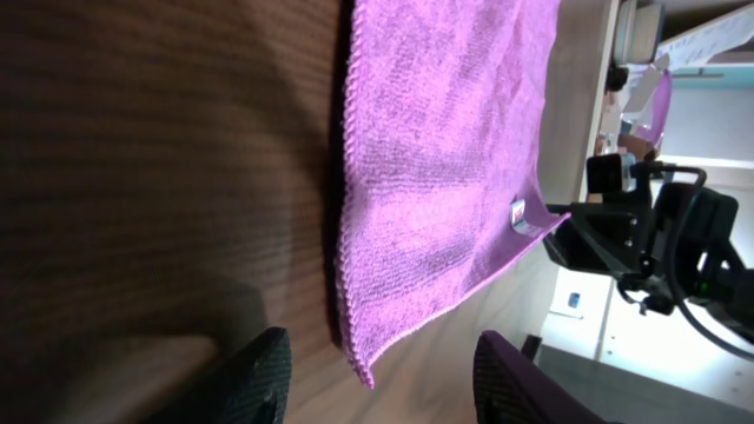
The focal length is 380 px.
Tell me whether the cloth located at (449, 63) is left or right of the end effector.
Right
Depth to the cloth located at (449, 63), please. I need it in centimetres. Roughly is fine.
16 cm
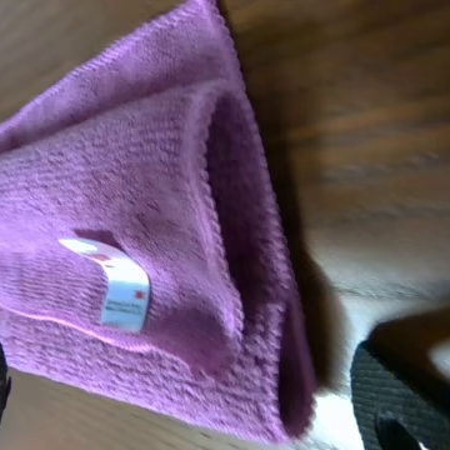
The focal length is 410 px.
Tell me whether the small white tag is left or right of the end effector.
Left
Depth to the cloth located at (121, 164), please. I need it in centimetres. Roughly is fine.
11 cm
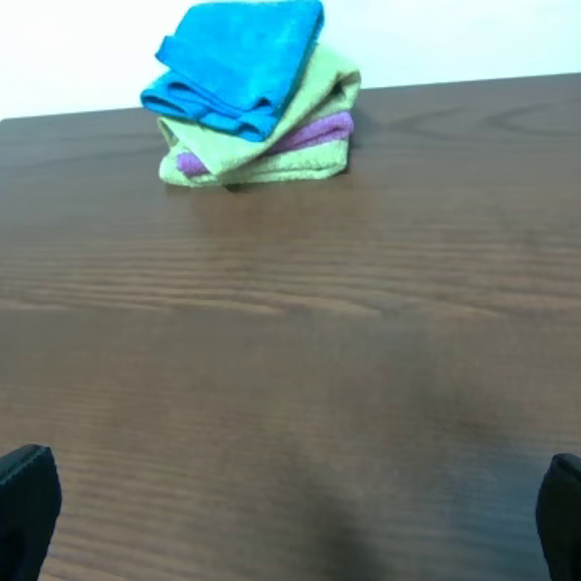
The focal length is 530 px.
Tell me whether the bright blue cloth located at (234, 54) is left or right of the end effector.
Left
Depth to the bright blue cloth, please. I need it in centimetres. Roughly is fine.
43 cm
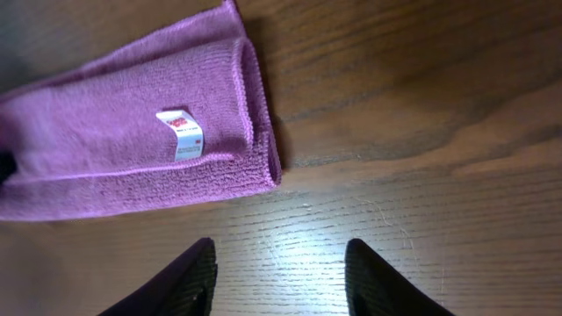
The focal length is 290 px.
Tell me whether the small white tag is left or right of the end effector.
Left
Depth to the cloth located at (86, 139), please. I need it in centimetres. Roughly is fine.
21 cm
